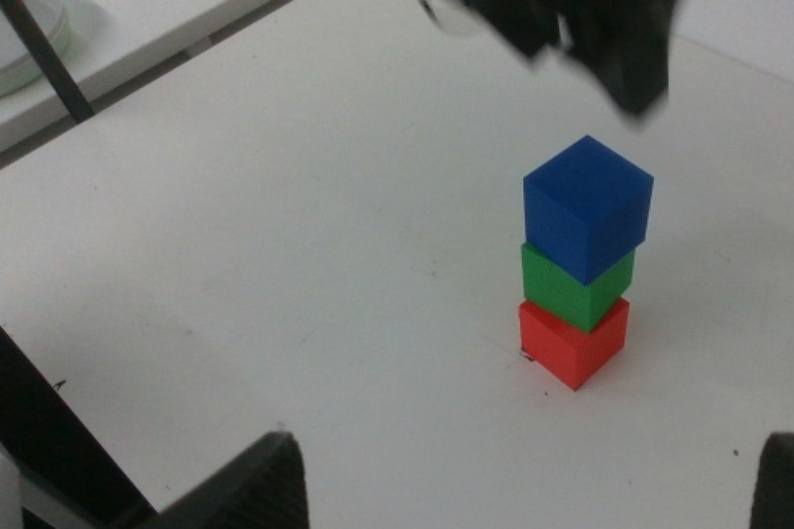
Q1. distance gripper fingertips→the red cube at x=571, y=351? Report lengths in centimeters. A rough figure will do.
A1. 33 cm

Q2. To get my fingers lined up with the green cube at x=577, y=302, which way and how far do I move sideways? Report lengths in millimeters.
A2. Right 45 mm

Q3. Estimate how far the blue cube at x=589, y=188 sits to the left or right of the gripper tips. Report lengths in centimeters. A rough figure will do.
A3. Right 5 cm

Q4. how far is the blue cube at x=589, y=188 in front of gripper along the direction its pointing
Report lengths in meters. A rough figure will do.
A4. 0.28 m

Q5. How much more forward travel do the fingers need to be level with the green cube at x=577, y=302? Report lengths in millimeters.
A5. 293 mm

